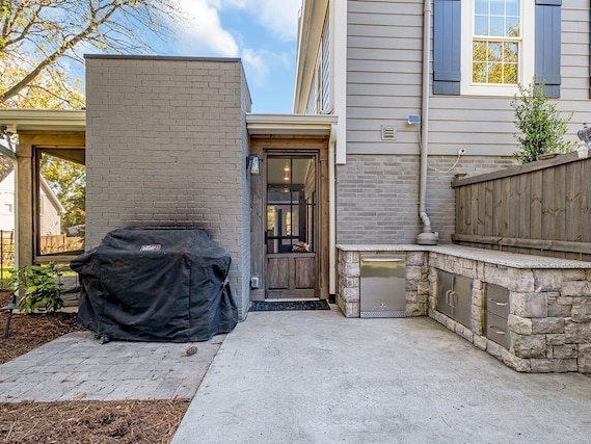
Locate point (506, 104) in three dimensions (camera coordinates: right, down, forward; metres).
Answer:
(3.16, -1.76, 4.60)

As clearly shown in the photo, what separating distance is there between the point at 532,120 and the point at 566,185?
172 centimetres

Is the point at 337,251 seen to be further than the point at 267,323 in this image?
Yes

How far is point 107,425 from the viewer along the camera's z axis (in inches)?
72.8

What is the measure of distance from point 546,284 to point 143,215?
13.7ft

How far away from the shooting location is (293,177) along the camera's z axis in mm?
4895

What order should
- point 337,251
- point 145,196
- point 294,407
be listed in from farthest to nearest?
1. point 337,251
2. point 145,196
3. point 294,407

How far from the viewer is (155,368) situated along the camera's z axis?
2.63 metres

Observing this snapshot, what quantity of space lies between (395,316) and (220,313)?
221 centimetres

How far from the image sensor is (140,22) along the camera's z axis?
748 cm

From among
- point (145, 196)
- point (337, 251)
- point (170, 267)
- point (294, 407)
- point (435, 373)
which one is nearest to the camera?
point (294, 407)

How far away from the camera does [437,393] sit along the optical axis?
2194mm

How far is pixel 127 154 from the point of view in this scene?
377 cm

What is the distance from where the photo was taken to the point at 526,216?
3.28 metres

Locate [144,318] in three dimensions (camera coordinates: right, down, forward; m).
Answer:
(-1.55, 1.00, 3.21)

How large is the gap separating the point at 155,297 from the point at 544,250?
156 inches

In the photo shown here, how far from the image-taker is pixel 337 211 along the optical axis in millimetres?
4600

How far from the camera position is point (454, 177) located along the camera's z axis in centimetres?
464

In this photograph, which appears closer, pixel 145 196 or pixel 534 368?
pixel 534 368

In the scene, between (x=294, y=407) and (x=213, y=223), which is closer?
(x=294, y=407)

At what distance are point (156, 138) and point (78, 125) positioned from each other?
1.28m

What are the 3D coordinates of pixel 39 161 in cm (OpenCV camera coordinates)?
(-375, -88, 458)

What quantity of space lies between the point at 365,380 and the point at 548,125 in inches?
158
